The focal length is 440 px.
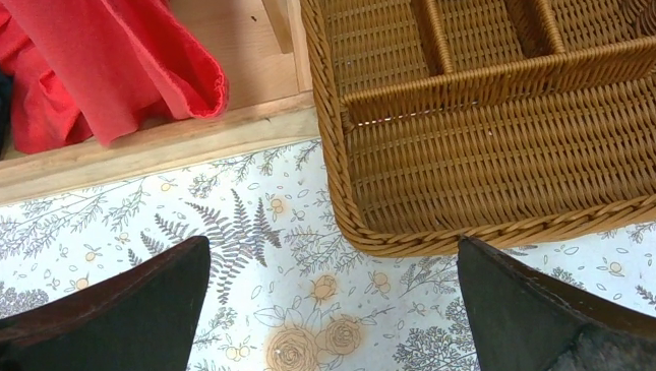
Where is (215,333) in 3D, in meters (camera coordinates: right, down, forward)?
(-0.089, 0.117, 0.346)

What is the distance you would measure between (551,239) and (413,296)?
109mm

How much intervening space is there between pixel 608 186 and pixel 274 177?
0.269 m

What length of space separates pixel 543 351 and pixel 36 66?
1.534 feet

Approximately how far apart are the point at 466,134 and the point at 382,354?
0.190 m

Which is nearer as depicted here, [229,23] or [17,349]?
[17,349]

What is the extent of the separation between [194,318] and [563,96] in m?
0.355

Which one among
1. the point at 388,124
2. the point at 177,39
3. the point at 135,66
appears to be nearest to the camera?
the point at 177,39

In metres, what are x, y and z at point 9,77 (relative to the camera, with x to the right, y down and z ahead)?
(-0.287, -0.097, 0.401)

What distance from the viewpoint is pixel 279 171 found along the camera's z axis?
38.9cm

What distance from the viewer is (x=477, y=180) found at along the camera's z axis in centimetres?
35.3

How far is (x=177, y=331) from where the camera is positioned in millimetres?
120

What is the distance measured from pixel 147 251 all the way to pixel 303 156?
15.8 centimetres

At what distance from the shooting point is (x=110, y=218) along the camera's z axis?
1.302 ft

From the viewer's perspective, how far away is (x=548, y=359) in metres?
0.086

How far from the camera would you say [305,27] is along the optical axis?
1.201 feet

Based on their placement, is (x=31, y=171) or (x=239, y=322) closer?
(x=239, y=322)

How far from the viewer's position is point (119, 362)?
0.088 meters

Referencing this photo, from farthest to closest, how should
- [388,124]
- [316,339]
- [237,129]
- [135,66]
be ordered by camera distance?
[388,124] → [237,129] → [316,339] → [135,66]

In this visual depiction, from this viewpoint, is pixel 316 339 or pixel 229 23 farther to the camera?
pixel 229 23

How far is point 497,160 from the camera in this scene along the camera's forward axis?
1.168 feet

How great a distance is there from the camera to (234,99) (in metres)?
0.417

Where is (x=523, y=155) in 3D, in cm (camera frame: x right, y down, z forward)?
(15.8, -2.5, 35.4)
